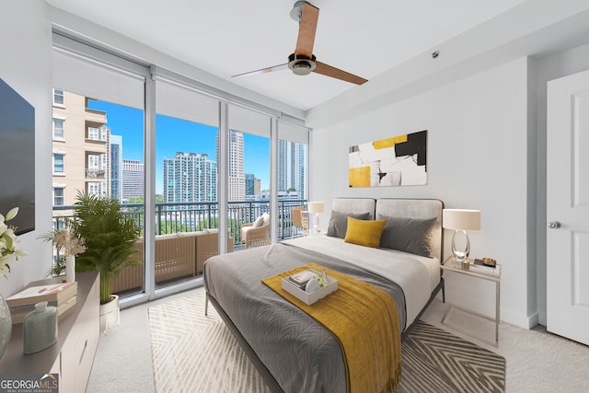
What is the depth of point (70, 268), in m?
1.731
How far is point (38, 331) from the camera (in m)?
1.052
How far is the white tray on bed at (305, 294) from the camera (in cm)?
155.4
